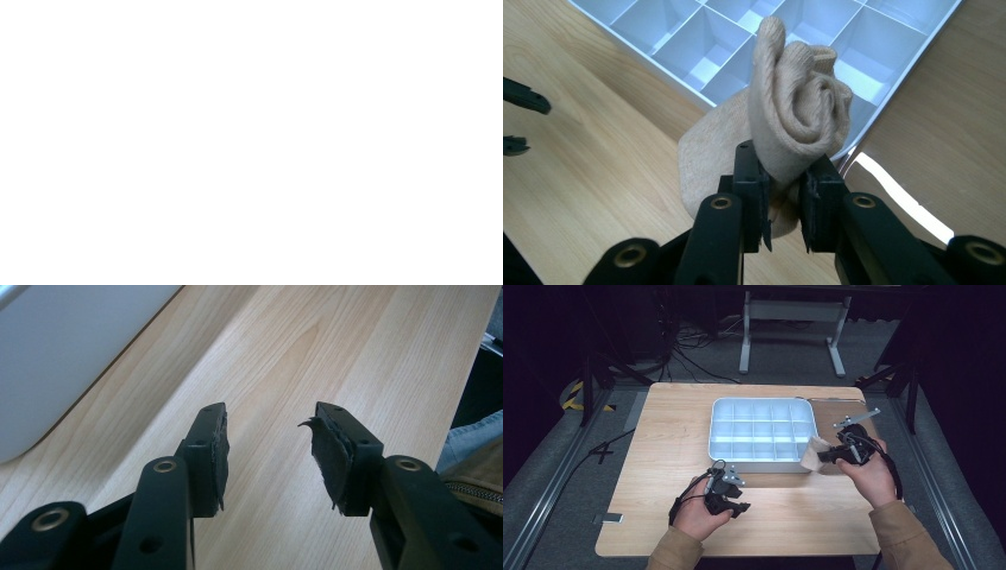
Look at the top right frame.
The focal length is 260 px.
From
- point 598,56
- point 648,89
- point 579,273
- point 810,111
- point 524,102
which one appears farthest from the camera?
point 598,56

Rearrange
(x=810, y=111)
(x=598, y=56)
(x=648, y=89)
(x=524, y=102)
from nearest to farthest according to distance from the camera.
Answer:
1. (x=810, y=111)
2. (x=524, y=102)
3. (x=648, y=89)
4. (x=598, y=56)

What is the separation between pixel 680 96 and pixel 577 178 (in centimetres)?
13.6

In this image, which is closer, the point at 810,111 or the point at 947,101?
the point at 810,111

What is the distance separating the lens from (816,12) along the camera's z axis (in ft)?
0.87

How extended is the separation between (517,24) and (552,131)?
17.9 centimetres

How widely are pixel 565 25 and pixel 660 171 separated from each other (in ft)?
0.81

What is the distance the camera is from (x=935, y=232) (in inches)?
8.46

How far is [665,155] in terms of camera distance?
26.2cm

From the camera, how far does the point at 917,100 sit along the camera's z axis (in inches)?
9.83

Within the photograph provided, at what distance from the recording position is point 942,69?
25.6cm

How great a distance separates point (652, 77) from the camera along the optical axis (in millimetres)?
292

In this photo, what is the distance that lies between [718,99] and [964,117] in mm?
231

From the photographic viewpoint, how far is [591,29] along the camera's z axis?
32.5cm

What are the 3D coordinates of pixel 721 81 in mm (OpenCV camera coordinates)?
(-29, -54, 231)

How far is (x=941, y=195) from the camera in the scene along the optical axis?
22.3cm

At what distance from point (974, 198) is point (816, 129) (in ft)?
0.76

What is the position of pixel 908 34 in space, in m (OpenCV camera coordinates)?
(0.133, -0.092, 0.220)

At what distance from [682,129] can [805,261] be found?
17.1 centimetres

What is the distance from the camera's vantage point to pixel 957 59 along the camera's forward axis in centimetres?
25.7

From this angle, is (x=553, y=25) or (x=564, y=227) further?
(x=553, y=25)

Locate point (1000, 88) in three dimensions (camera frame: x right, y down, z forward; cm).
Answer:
(23.5, -5.1, 24.4)

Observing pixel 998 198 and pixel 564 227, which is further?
pixel 564 227
